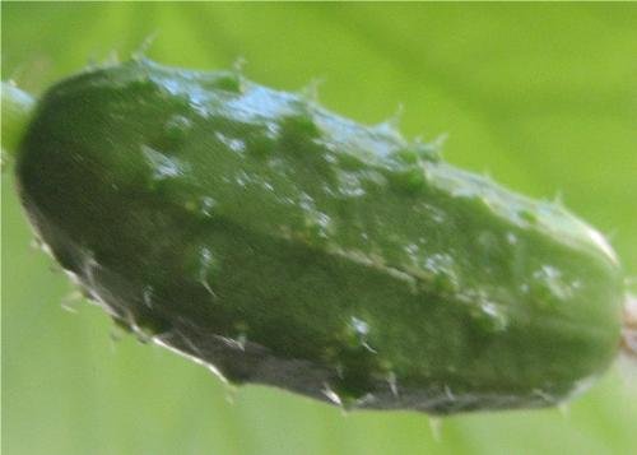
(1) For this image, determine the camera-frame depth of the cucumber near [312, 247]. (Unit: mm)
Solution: 175 millimetres
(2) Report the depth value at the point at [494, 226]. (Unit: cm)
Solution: 18.5 centimetres
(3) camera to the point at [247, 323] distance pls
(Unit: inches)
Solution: 6.9 inches
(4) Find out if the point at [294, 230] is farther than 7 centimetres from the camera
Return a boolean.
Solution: true
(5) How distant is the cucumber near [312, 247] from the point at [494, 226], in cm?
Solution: 2.5 centimetres
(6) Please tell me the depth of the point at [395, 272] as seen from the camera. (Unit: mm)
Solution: 178 millimetres
